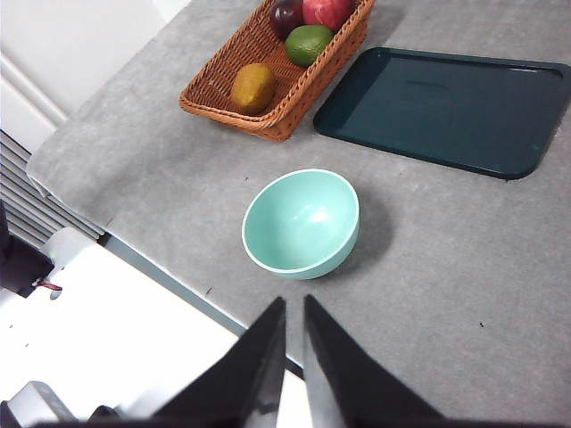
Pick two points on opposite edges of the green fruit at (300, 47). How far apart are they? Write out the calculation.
Physical span ~ 6.3 cm
Edge pixels: (290, 60), (321, 25)
Apparent span = sqrt((321 - 290)**2 + (60 - 25)**2) = 47 px
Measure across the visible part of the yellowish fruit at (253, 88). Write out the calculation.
Physical span ~ 5.9 cm
Edge pixels: (232, 84), (273, 93)
Apparent span = sqrt((273 - 232)**2 + (93 - 84)**2) = 42 px
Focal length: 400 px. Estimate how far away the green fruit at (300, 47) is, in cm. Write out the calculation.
Depth = focal length * physical span / apparent span = 400 * 6.3 / 47 = 53.6 cm
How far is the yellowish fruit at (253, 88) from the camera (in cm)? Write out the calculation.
Depth = focal length * physical span / apparent span = 400 * 5.9 / 42 = 56.2 cm
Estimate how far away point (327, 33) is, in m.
0.55
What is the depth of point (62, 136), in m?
0.76
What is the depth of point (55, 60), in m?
1.32
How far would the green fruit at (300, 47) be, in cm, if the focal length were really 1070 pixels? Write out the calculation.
Depth = focal length * physical span / apparent span = 1070 * 6.3 / 47 = 143.4 cm
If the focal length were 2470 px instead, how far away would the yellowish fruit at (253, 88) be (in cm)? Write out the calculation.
Depth = focal length * physical span / apparent span = 2470 * 5.9 / 42 = 347.0 cm
